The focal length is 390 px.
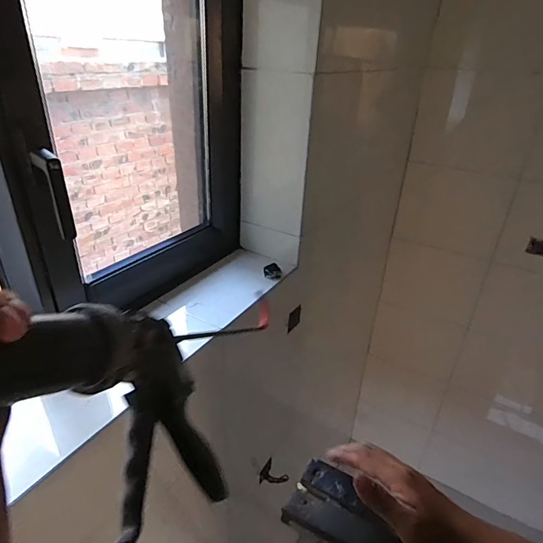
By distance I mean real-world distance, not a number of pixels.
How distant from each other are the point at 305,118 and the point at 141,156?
5.610ft

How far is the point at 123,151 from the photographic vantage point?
2.251 metres

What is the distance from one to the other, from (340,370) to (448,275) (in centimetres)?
90.8

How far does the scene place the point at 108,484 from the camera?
1287 mm

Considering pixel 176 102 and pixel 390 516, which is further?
pixel 176 102

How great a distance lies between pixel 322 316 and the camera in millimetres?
2445

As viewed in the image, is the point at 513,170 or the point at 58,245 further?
the point at 513,170

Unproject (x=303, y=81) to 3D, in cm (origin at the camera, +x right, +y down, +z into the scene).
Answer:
(7.5, -43.8, 91.0)

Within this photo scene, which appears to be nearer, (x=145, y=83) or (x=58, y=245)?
(x=58, y=245)

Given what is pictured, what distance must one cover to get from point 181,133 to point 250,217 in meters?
0.323

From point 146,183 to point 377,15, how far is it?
1577 mm

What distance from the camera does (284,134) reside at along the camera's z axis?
1.001m

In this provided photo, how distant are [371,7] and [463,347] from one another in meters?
1.771

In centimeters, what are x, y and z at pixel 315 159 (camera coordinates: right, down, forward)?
(24.2, -61.1, 215.8)

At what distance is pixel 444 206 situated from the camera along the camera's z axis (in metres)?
1.810

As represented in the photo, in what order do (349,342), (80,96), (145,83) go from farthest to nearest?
(349,342) > (145,83) > (80,96)

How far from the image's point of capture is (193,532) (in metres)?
1.584

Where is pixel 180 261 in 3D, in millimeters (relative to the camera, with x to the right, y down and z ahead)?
(-239, -26, 1034)

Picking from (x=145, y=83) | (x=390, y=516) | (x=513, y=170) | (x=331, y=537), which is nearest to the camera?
(x=390, y=516)

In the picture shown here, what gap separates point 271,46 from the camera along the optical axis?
93.6 centimetres

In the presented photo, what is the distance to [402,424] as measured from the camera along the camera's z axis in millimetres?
2547

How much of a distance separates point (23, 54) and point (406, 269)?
6.407ft

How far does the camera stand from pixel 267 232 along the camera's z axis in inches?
44.48
